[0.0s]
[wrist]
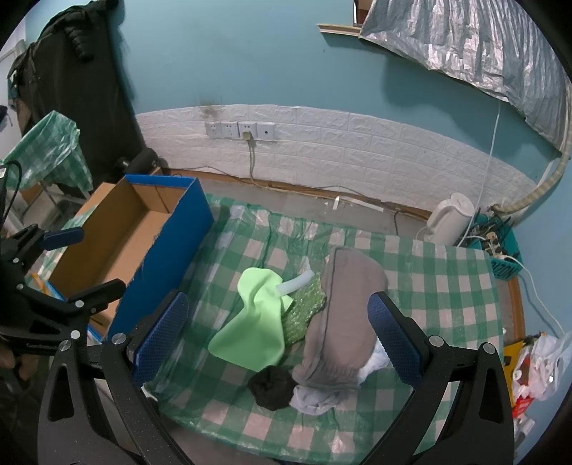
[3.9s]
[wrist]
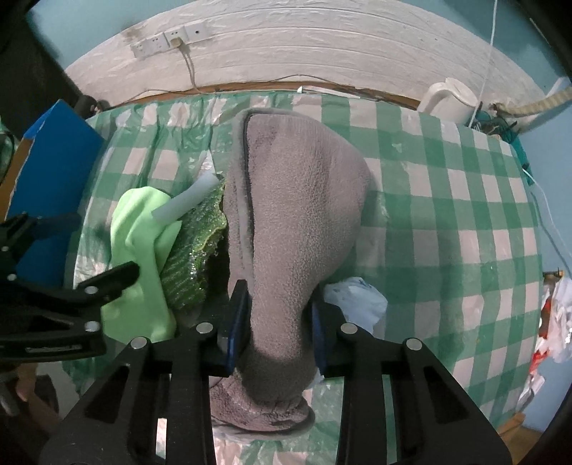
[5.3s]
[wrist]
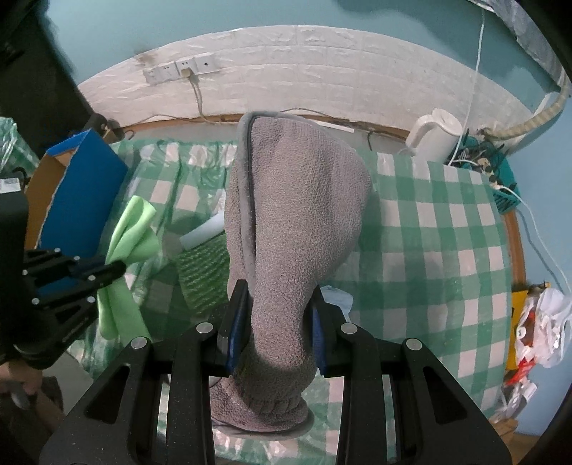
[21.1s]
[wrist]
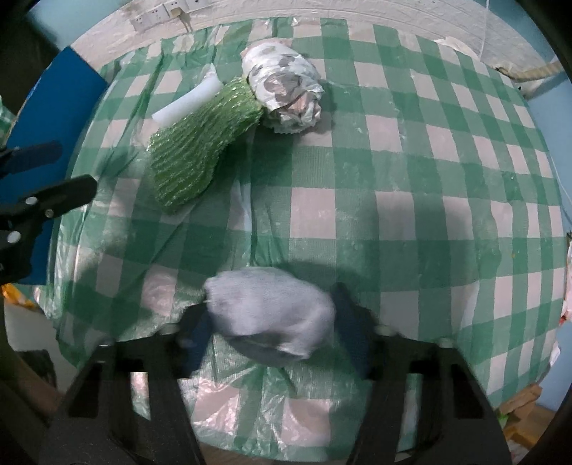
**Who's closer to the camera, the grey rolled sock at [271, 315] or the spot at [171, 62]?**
the grey rolled sock at [271, 315]

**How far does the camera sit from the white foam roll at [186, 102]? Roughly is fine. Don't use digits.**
sixteen centimetres

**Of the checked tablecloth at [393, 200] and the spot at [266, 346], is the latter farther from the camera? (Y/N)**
N

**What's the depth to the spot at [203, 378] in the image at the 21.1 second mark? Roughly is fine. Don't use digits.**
eleven centimetres

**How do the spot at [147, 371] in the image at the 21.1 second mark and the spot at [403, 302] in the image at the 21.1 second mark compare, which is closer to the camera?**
the spot at [147, 371] in the image at the 21.1 second mark

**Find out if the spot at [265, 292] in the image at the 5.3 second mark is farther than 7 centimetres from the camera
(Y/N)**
Y

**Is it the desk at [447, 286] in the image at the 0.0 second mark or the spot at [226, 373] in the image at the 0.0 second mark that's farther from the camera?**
the desk at [447, 286] in the image at the 0.0 second mark

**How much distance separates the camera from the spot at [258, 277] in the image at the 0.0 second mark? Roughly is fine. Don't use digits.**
thirty-five centimetres

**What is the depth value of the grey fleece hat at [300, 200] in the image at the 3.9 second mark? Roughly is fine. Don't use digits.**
eleven centimetres

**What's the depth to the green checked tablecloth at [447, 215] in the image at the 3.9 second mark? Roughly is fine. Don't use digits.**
eighteen centimetres

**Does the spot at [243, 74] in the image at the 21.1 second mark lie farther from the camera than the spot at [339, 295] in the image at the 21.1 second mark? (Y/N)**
Y

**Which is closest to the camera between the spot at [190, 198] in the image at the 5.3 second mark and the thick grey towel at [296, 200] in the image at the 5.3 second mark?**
the thick grey towel at [296, 200] in the image at the 5.3 second mark

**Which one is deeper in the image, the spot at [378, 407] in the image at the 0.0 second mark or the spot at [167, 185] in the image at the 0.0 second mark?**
the spot at [167, 185] in the image at the 0.0 second mark

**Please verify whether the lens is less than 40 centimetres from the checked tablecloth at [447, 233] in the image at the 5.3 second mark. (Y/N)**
Y

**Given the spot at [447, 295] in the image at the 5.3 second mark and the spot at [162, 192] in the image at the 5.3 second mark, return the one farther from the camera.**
the spot at [162, 192] in the image at the 5.3 second mark

